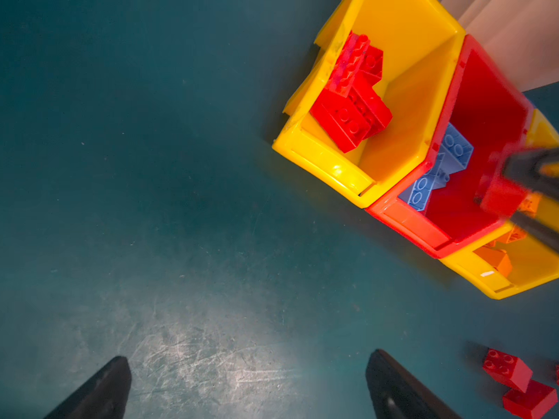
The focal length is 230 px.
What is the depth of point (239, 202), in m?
0.24
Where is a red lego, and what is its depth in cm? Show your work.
Pixel: (506, 368)
Opposite edges: (502, 384), (513, 356)
Span in the image = sqrt((513 - 502)**2 + (384 - 356)**2) = 30 px
True span ~ 3.9 cm
Distance = focal length * true span / span in the image = 230 * 3.9 / 30 = 29.9 cm
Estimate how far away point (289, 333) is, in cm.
25.4
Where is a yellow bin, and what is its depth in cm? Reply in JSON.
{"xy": [413, 29], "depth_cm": 23.5}
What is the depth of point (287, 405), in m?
0.25
